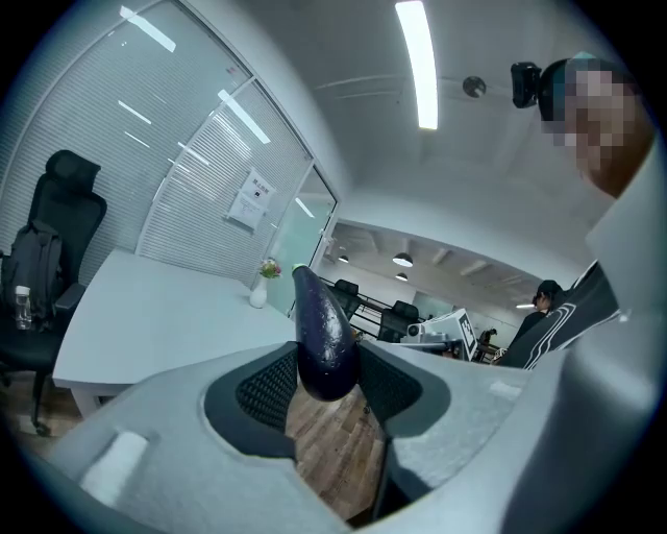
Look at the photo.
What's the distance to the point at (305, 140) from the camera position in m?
Roughly 1.52 m from the viewpoint.
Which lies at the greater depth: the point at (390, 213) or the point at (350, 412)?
It's the point at (390, 213).
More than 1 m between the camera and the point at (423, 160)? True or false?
true
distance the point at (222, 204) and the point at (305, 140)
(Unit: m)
Around 1.20 m, point to point.
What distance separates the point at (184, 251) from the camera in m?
Approximately 0.93 m.
